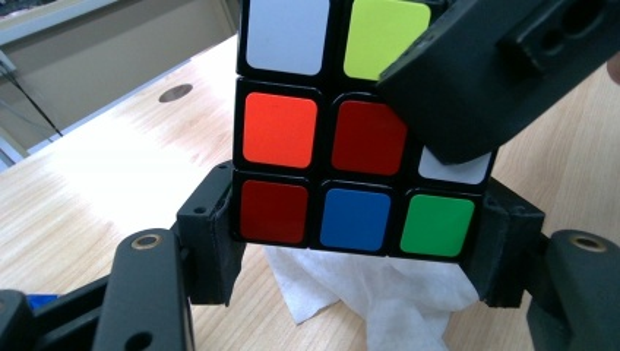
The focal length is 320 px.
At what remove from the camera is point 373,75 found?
68 mm

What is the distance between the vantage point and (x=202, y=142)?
0.317m

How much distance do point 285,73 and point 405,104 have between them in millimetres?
29

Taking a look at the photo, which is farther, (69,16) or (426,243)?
(69,16)

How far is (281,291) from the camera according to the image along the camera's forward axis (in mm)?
175

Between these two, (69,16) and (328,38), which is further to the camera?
(69,16)

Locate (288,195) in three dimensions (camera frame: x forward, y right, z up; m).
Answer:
(0.077, -0.005, -0.005)

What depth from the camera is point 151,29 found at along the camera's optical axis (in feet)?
4.997

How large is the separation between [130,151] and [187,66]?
8.94 inches

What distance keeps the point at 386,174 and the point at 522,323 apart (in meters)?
0.114

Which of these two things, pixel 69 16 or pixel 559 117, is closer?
pixel 559 117

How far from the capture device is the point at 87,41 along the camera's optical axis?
4.364ft

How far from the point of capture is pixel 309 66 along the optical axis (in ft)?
0.224

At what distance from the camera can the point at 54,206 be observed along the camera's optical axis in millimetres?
295

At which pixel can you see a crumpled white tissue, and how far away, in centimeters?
[380,300], 15.6 centimeters

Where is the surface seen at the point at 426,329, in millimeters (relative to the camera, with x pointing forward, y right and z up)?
(143, 53, -70)

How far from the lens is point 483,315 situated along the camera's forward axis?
0.142 m

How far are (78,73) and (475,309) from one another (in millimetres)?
1665
